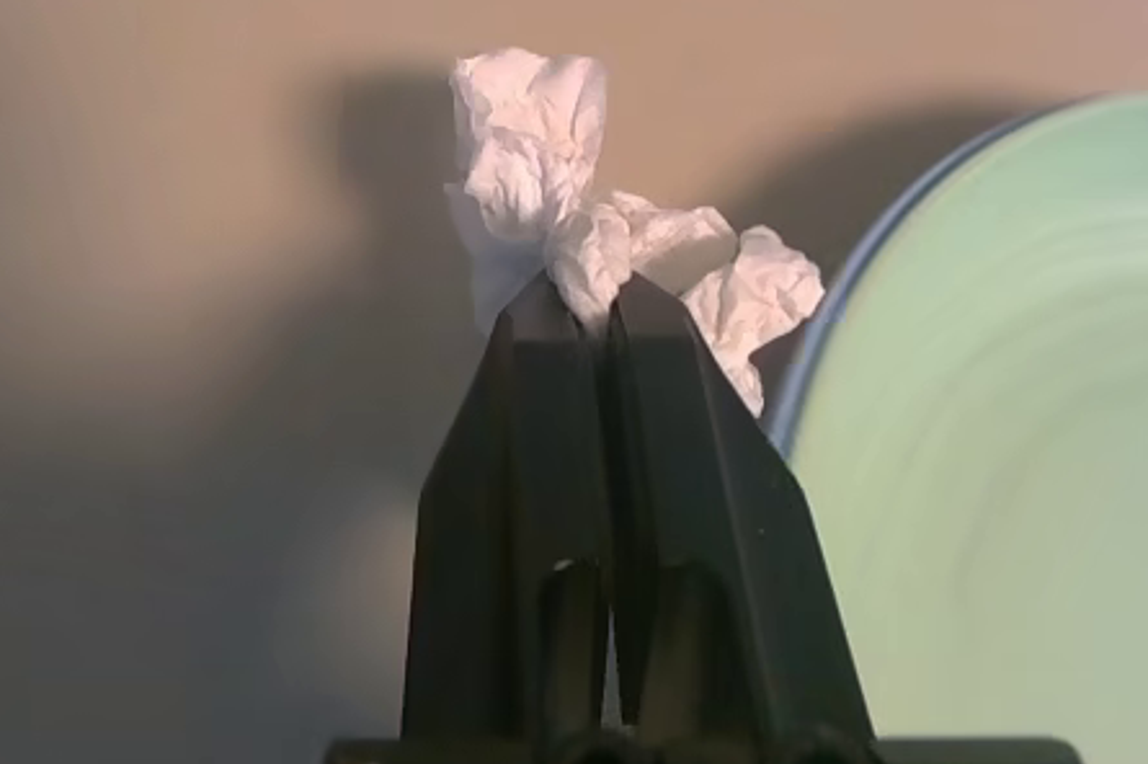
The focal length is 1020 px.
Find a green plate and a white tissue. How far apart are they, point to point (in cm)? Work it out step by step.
Green plate: pixel (1058, 419), depth ≈ 17.2 cm
White tissue: pixel (530, 112), depth ≈ 13.8 cm
Offset in the image plane ≈ 10.3 cm
Depth offset = 17.2 - 13.8 = 3.4 cm
Straight-line distance = √(offset in the image plane² + depth offset²) = √(10.3² + 3.4²) = 10.8 cm
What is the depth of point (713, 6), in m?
0.193
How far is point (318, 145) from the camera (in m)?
0.162
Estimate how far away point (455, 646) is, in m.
0.076
